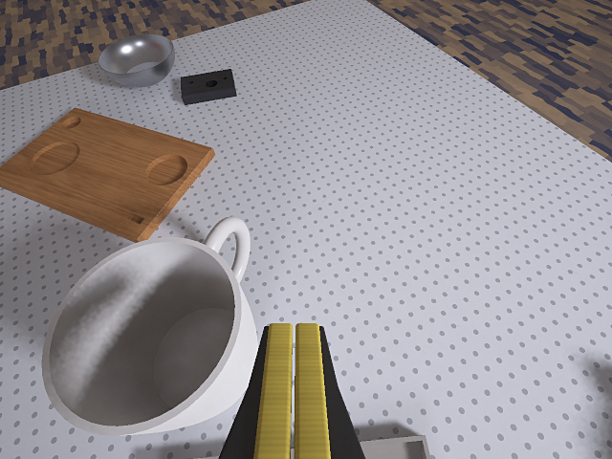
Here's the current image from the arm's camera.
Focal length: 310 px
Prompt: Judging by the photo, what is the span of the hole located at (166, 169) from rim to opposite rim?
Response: 40 millimetres

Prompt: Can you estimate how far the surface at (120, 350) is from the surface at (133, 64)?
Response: 382 millimetres

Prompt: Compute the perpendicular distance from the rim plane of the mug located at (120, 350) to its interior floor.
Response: 85 millimetres

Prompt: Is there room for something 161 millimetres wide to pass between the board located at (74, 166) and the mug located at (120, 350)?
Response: no

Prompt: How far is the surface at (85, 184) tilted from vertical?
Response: 90°

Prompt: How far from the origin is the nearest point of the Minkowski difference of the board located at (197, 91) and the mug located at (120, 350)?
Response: 225 millimetres

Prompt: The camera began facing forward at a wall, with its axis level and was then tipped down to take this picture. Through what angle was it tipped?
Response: 57°

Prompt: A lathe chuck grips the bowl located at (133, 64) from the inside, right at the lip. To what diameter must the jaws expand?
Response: 87 millimetres

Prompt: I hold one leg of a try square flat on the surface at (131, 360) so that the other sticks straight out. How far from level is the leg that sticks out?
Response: 7°

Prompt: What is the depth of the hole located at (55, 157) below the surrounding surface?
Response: 4 millimetres

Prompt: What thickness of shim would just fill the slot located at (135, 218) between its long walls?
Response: 7 millimetres

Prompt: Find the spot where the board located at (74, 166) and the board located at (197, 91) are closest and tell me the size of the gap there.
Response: 57 millimetres

